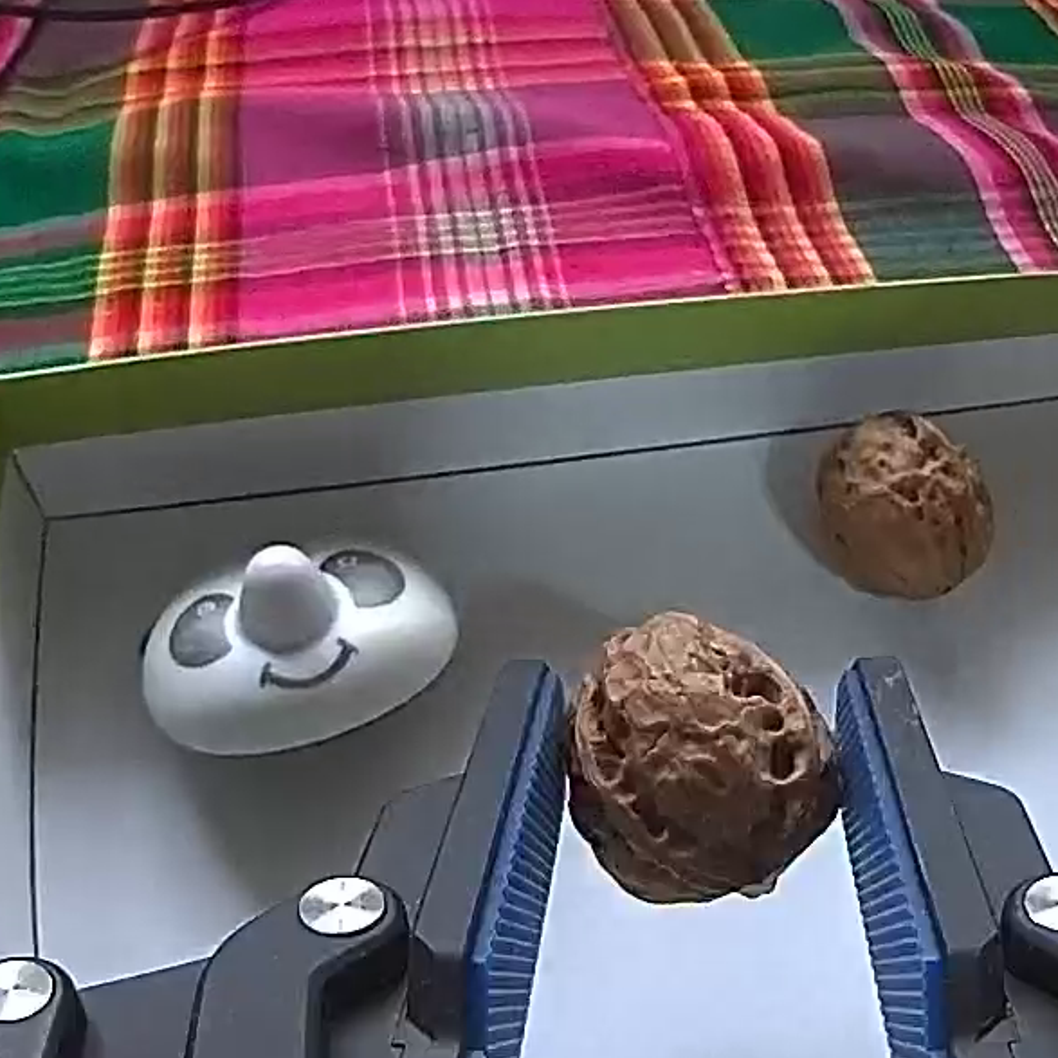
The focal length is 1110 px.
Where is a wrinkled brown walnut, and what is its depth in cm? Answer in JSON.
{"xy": [702, 766], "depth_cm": 10.3}
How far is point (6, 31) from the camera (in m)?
0.253
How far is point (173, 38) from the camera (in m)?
0.256
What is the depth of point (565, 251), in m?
0.223
